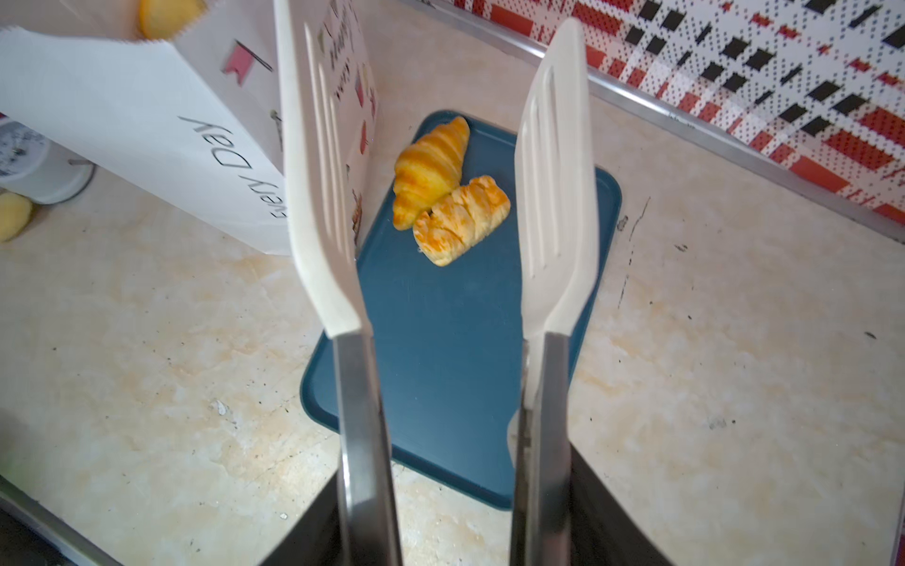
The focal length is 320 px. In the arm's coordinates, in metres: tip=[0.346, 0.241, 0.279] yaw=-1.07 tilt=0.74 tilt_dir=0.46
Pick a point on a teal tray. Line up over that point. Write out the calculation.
Teal tray: at (440, 367)
Where the gripper would land: (448, 395)
Error right in the picture ≈ -0.009 m
Error up in the picture ≈ 0.028 m
Picture right, in the arm's axes = (cos(yaw), sin(yaw)) = (cos(-1.07), sin(-1.07)) = (0.480, -0.877)
Picture up, in the arm's axes = (-sin(yaw), cos(yaw)) = (0.877, 0.480)
Move = error right · picture right + error up · picture up = -0.009 · (0.480, -0.877) + 0.028 · (0.877, 0.480) = (0.020, 0.021) m
Target = tip + move = (0.346, 0.241) + (0.020, 0.021) = (0.366, 0.262) m
Length of the move = √(0.020² + 0.021²) = 0.029 m
Lined up to begin with (within 0.02 m)? 0.029 ≥ 0.02, so no
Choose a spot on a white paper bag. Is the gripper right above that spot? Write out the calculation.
White paper bag: at (147, 112)
Where the gripper would land: (448, 395)
Error right in the picture ≈ -0.148 m
Error up in the picture ≈ 0.137 m
Picture right, in the arm's axes = (cos(yaw), sin(yaw)) = (cos(-1.07), sin(-1.07)) = (0.480, -0.877)
Picture up, in the arm's axes = (-sin(yaw), cos(yaw)) = (0.877, 0.480)
Move = error right · picture right + error up · picture up = -0.148 · (0.480, -0.877) + 0.137 · (0.877, 0.480) = (0.049, 0.196) m
Target = tip + move = (0.346, 0.241) + (0.049, 0.196) = (0.395, 0.437) m
Length of the move = √(0.049² + 0.196²) = 0.202 m
Lined up (within 0.02 m)? 0.202 ≥ 0.02, so no
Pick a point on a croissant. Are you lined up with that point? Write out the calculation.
Croissant: at (431, 169)
Where the gripper would land: (448, 395)
Error right in the picture ≈ -0.019 m
Error up in the picture ≈ 0.223 m
Picture right, in the arm's axes = (cos(yaw), sin(yaw)) = (cos(-1.07), sin(-1.07)) = (0.480, -0.877)
Picture up, in the arm's axes = (-sin(yaw), cos(yaw)) = (0.877, 0.480)
Move = error right · picture right + error up · picture up = -0.019 · (0.480, -0.877) + 0.223 · (0.877, 0.480) = (0.186, 0.124) m
Target = tip + move = (0.346, 0.241) + (0.186, 0.124) = (0.532, 0.365) m
Length of the move = √(0.186² + 0.124²) = 0.224 m
Lined up (within 0.02 m)? 0.224 ≥ 0.02, so no
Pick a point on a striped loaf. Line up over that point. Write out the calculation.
Striped loaf: at (461, 220)
Where the gripper would land: (448, 395)
Error right in the picture ≈ 0.013 m
Error up in the picture ≈ 0.167 m
Picture right, in the arm's axes = (cos(yaw), sin(yaw)) = (cos(-1.07), sin(-1.07)) = (0.480, -0.877)
Picture up, in the arm's axes = (-sin(yaw), cos(yaw)) = (0.877, 0.480)
Move = error right · picture right + error up · picture up = 0.013 · (0.480, -0.877) + 0.167 · (0.877, 0.480) = (0.153, 0.069) m
Target = tip + move = (0.346, 0.241) + (0.153, 0.069) = (0.499, 0.310) m
Length of the move = √(0.153² + 0.069²) = 0.168 m
Lined up to begin with (within 0.02 m)? 0.168 ≥ 0.02, so no
